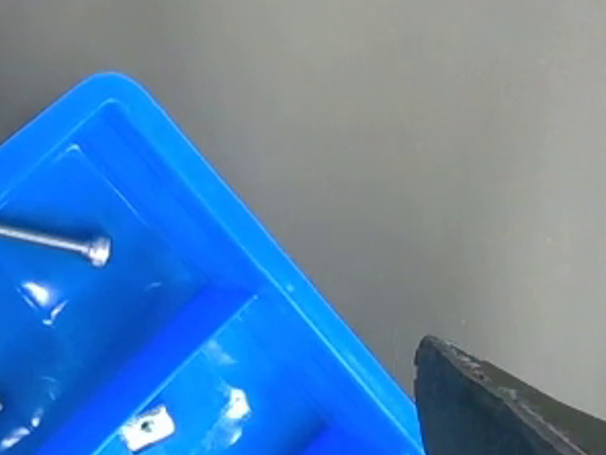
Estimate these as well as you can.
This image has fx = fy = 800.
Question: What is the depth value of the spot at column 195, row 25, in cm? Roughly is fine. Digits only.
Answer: 33

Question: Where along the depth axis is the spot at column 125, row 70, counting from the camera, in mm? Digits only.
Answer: 321

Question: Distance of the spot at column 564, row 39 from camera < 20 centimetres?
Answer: nope

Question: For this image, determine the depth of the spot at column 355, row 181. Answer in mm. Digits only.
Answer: 363

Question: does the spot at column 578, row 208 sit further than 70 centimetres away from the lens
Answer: nope

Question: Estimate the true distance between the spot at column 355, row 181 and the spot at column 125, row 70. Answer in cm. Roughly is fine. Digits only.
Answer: 11

